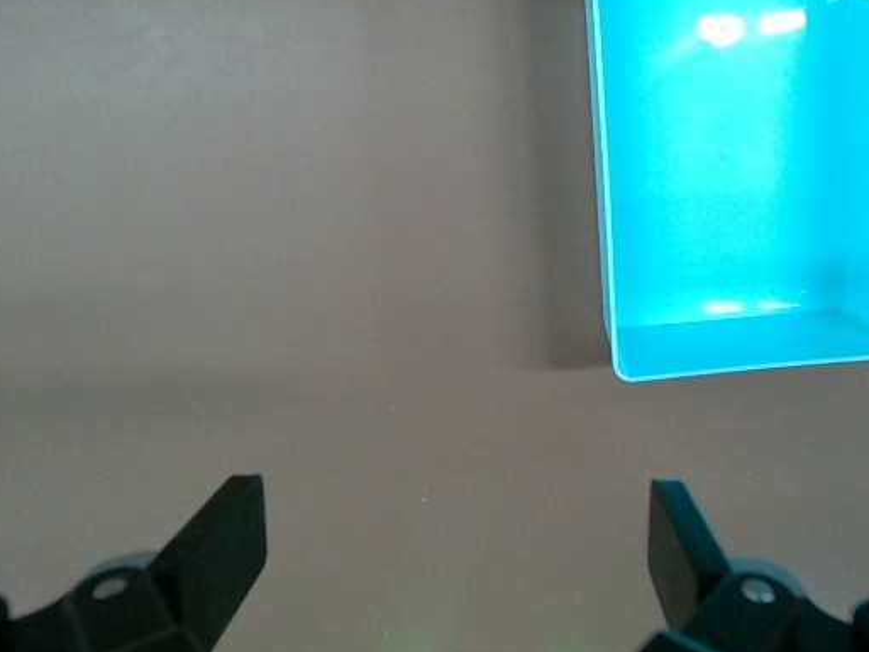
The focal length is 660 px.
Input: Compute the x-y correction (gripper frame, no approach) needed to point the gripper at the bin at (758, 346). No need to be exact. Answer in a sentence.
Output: The gripper should go 218mm to the right and 57mm down.
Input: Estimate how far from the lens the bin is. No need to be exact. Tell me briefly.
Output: Maybe 533mm.
